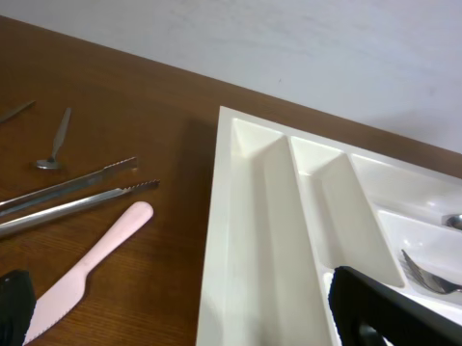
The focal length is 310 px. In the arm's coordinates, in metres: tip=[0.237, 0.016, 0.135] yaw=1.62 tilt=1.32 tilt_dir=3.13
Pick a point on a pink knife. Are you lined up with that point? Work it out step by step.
Pink knife: pixel (60, 299)
Going straight down, the gripper lands: below the picture
Gap right in the picture ~ -0.054 m
Gap up in the picture ~ 0.060 m
Picture right, in the arm's axes = (cos(yaw), sin(yaw)) = (cos(1.62), sin(1.62)) = (-0.049, 0.999)
Picture up, in the arm's axes = (-sin(yaw), cos(yaw)) = (-0.999, -0.049)
Move = gap right * picture right + gap up * picture up = -0.054 * (-0.049, 0.999) + 0.060 * (-0.999, -0.049) = (-0.057, -0.057) m
Target = tip + move = (0.237, 0.016) + (-0.057, -0.057) = (0.180, -0.041) m
Distance to move = sqrt((-0.057)**2 + (-0.057)**2) = 0.081 m
Lined up (within 0.02 m)? 0.081 >= 0.02, so no
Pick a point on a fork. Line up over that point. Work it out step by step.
Fork: pixel (435, 283)
Going straight down, the gripper lands: below the picture
Gap right in the picture ~ 0.314 m
Gap up in the picture ~ 0.126 m
Picture right, in the arm's axes = (cos(yaw), sin(yaw)) = (cos(1.62), sin(1.62)) = (-0.049, 0.999)
Picture up, in the arm's axes = (-sin(yaw), cos(yaw)) = (-0.999, -0.049)
Move = gap right * picture right + gap up * picture up = 0.314 * (-0.049, 0.999) + 0.126 * (-0.999, -0.049) = (-0.141, 0.308) m
Target = tip + move = (0.237, 0.016) + (-0.141, 0.308) = (0.096, 0.324) m
Distance to move = sqrt((-0.141)**2 + 0.308**2) = 0.339 m
Lined up to begin with (within 0.02 m)? 0.339 >= 0.02, so no
